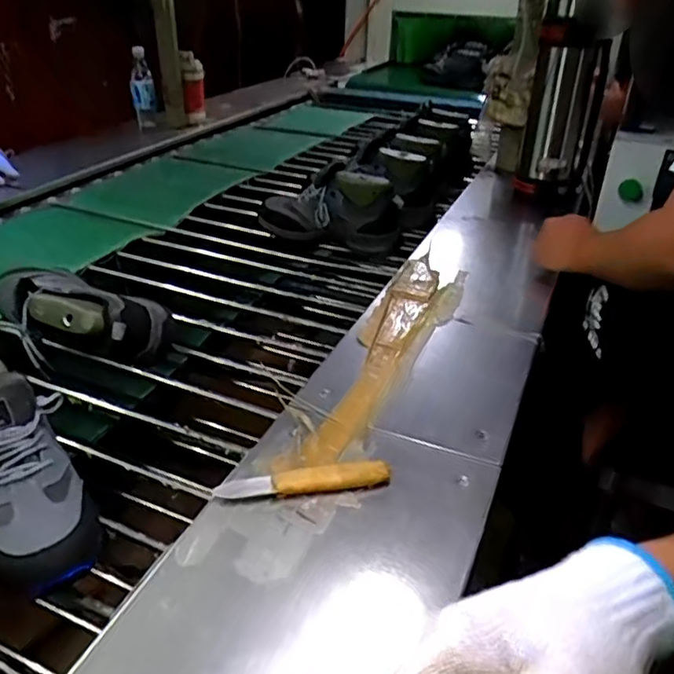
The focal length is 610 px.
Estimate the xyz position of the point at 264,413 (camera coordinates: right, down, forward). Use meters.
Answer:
(-0.086, 0.090, 0.720)

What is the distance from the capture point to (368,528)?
540 millimetres

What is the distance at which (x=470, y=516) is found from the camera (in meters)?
0.56

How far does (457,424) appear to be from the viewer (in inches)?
25.63

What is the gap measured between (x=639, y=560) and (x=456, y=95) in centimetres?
242.1

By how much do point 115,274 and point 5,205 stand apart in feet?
1.36

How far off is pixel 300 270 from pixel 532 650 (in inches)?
33.11

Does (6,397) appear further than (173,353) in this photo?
No

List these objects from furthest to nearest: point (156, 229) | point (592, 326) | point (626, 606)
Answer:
point (156, 229), point (592, 326), point (626, 606)

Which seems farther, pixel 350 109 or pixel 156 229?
pixel 350 109

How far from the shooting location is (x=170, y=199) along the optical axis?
1.36m

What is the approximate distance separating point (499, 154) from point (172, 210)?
2.487 feet

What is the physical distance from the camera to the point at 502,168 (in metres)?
1.45

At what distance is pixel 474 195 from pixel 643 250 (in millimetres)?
570

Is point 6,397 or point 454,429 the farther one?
point 454,429

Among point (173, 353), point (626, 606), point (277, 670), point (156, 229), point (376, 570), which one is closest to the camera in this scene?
point (626, 606)

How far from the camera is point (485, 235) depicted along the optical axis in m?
1.12

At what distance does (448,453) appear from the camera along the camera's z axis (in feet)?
2.03

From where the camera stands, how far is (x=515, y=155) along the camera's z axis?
4.429 feet

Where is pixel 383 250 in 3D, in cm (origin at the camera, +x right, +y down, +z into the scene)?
(8.1, -15.1, 106.2)

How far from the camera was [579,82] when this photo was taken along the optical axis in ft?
3.69

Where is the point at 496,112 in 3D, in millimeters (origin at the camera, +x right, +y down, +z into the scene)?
(331, -467, 1270)

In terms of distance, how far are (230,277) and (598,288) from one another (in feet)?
1.95
